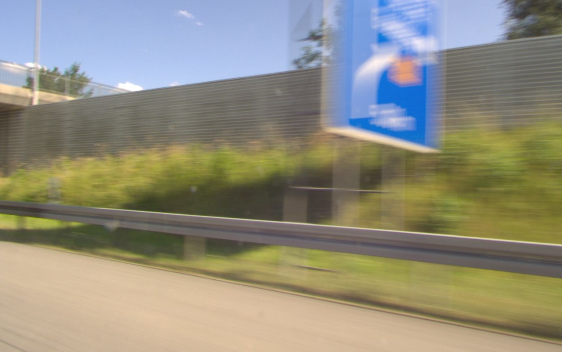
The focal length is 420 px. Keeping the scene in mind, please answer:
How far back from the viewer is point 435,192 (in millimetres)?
8927

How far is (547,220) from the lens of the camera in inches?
287

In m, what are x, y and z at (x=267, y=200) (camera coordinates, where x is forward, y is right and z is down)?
(11.47, -0.35, 0.63)

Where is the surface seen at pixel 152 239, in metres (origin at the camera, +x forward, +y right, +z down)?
(10.98, -3.17, 1.51)

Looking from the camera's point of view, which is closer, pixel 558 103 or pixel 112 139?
pixel 558 103

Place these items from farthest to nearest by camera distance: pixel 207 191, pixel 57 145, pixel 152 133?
pixel 57 145, pixel 152 133, pixel 207 191

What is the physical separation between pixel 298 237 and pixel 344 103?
224 cm

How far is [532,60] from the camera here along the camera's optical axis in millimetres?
10118

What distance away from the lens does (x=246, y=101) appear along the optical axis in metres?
15.6

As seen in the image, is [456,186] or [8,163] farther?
[8,163]

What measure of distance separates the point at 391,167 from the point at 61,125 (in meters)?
18.5

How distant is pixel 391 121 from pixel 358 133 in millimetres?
1398

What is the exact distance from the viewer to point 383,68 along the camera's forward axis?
24.8ft

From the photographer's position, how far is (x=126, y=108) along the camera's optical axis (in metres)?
19.6

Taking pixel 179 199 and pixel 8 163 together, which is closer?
pixel 179 199

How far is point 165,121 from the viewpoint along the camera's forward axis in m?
18.0

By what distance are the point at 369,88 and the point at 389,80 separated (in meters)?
0.91

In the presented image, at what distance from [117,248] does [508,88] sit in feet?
32.2

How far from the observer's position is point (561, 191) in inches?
294

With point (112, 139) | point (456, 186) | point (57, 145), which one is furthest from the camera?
point (57, 145)

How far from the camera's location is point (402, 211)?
29.6 feet

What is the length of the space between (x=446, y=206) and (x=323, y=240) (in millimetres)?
4029

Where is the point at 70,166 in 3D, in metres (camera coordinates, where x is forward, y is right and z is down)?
(19.06, -8.93, -0.42)
